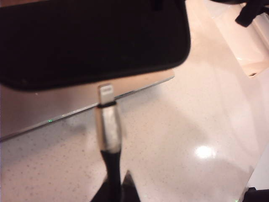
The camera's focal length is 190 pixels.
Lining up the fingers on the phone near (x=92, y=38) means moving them 0.6 centimetres to the left and 6.6 centimetres up.
